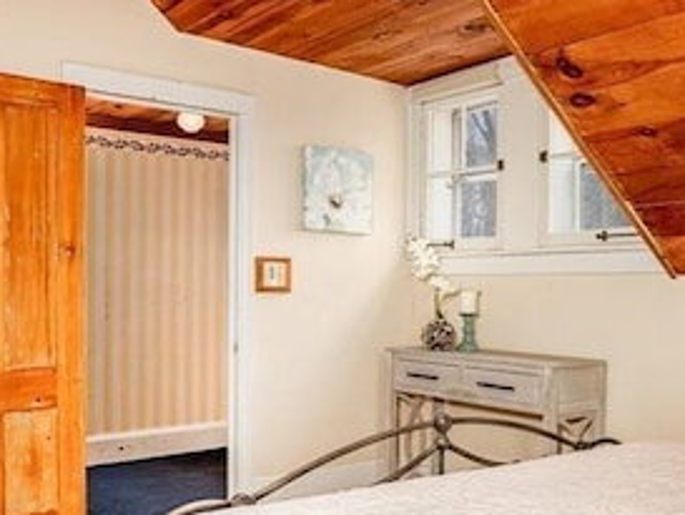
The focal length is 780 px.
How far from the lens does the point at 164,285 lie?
5.67 m

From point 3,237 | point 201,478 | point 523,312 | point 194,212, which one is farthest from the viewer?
point 194,212

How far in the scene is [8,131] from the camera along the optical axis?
332 centimetres

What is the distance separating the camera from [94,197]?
5.41 m

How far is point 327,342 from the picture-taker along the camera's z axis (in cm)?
432

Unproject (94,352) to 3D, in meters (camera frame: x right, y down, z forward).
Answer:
(-1.65, 0.65, 5.37)

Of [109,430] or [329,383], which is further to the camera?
[109,430]

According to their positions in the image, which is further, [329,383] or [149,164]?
[149,164]

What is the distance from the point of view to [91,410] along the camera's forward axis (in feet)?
17.5

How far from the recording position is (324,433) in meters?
4.31

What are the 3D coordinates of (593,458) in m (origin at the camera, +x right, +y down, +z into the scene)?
(0.68, 0.54, 2.01)

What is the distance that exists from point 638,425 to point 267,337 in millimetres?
1908

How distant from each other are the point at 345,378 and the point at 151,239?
2.01 metres

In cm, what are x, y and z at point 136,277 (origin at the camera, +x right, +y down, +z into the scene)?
(-141, 15, 557)

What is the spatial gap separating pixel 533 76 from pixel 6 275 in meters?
2.22

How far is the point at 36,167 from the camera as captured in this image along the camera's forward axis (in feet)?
11.1

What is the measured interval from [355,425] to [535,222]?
1566 millimetres

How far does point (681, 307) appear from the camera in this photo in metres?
3.09

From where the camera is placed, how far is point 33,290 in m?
3.34

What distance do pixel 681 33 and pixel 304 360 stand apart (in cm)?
266

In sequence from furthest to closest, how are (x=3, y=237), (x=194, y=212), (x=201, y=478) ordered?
(x=194, y=212)
(x=201, y=478)
(x=3, y=237)

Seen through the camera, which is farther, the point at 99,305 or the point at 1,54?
the point at 99,305

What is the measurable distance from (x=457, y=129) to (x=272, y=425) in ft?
6.41
